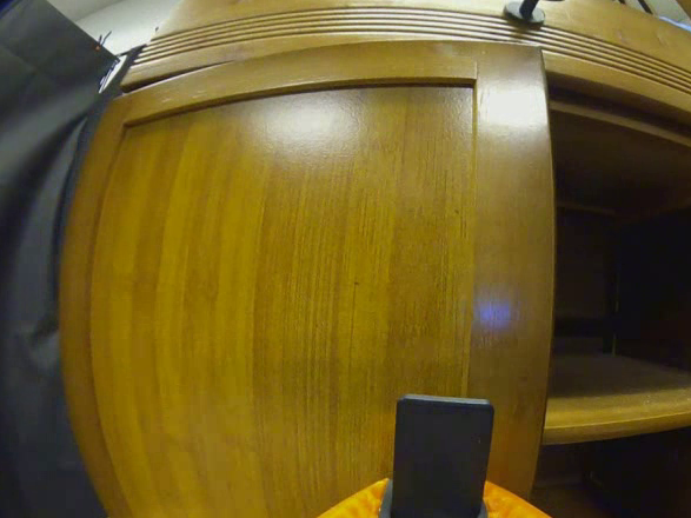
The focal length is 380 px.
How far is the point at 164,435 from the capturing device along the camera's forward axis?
0.17 m

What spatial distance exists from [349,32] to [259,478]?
287 millimetres

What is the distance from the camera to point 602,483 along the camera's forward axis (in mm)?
336

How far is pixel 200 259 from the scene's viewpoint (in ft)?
0.56

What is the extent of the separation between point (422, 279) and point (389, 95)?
0.316ft

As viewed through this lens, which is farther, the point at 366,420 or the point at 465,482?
the point at 366,420

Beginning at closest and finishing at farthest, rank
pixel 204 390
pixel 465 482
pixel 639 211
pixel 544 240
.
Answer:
pixel 465 482 → pixel 544 240 → pixel 204 390 → pixel 639 211

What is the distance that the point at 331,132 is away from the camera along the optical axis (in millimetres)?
163

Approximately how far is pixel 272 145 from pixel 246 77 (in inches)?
2.21

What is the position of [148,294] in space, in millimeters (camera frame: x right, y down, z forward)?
(-103, 17, 175)

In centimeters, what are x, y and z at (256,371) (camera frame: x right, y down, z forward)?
(-4.1, 5.4, 15.6)

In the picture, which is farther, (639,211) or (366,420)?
(639,211)

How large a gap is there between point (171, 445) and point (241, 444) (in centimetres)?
4.8

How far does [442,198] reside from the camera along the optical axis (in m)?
0.15

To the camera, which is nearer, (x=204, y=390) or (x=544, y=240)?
(x=544, y=240)

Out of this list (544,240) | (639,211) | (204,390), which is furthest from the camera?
(639,211)

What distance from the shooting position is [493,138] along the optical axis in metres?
0.14

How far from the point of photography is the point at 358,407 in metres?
0.14

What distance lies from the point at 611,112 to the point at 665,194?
0.19m

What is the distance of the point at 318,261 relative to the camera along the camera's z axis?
0.514 feet

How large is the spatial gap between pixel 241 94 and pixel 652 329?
512 millimetres

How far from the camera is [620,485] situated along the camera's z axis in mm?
299

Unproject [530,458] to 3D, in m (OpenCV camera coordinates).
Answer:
(0.072, 0.093, 0.120)
